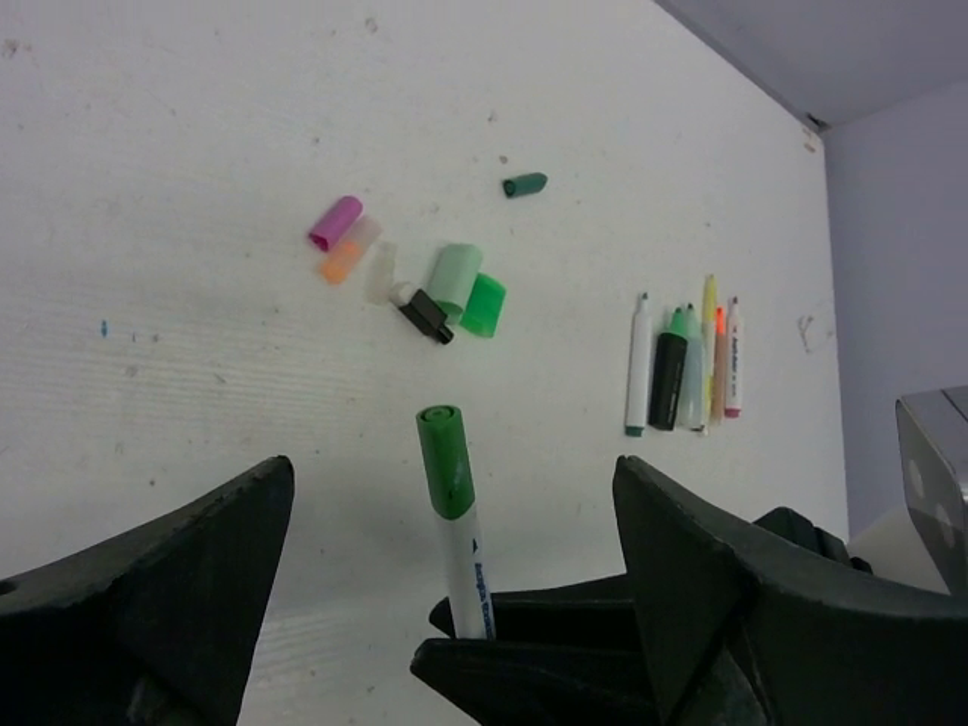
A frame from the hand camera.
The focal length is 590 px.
the green cap at <486, 303> horizontal offset from tool tip: Right: 0.5 cm.
forward gap from the gripper tips along the tool axis to the green cap at <486, 303>: 17.6 cm.
